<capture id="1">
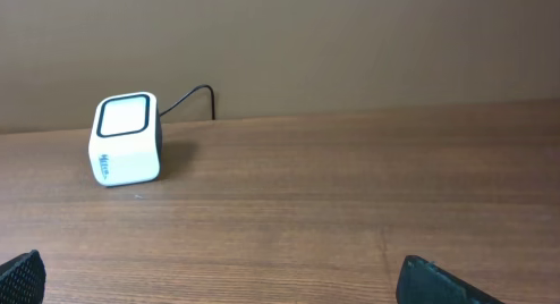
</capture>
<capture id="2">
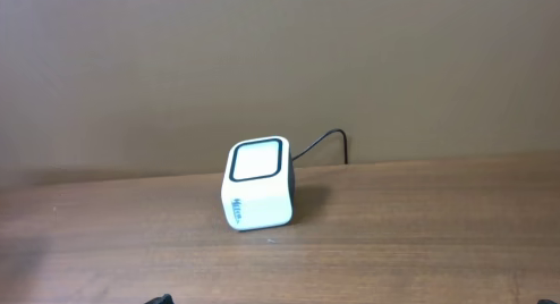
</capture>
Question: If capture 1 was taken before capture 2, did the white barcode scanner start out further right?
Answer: No

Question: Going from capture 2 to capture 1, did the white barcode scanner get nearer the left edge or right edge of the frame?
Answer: Left edge

